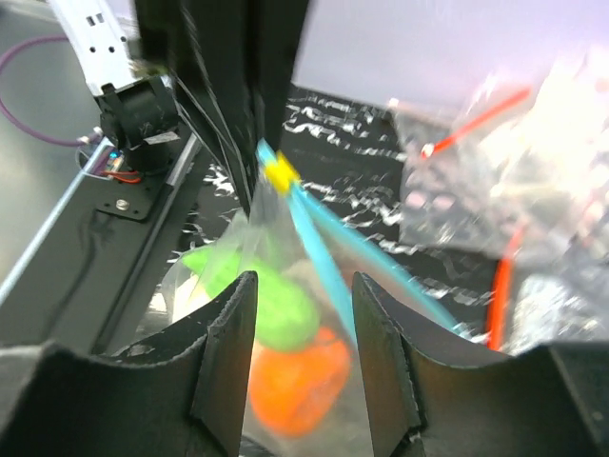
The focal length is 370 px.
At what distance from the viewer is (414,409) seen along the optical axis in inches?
2.59

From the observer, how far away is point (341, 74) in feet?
2.300

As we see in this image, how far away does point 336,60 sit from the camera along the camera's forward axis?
680 millimetres

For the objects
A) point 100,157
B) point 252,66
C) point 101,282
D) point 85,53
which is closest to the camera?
point 252,66

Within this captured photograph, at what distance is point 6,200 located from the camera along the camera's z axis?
490 millimetres

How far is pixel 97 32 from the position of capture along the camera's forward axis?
38.2 cm

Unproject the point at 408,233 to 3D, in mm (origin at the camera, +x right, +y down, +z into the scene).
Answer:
(136, 2, 506)

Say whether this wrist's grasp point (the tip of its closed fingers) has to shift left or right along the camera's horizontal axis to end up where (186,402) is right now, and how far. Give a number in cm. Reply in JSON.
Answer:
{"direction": "left", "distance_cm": 1.9}

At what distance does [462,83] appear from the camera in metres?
0.667

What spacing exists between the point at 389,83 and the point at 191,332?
2.311 feet

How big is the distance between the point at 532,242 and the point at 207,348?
56.0 cm

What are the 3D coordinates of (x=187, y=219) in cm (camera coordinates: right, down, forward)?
(-16.7, -1.8, 51.8)

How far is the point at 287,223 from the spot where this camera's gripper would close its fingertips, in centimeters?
4.3

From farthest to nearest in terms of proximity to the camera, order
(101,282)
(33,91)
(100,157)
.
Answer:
(33,91) > (100,157) > (101,282)

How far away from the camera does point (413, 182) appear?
20.97 inches

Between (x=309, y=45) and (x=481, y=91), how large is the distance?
310 millimetres

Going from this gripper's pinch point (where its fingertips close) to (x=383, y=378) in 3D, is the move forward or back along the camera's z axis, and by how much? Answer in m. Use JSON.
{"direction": "back", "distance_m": 0.059}

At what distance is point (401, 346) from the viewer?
0.079 metres

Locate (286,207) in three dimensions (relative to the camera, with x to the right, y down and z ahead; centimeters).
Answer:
(-1.0, -1.1, 16.7)

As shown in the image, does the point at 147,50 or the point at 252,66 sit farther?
the point at 147,50

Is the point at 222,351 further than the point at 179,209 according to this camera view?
No

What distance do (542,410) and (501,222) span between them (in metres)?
0.559

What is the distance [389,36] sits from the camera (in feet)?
2.053

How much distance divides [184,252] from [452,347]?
459mm

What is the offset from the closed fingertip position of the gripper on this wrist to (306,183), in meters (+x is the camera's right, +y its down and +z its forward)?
(0.000, -0.096, 0.429)
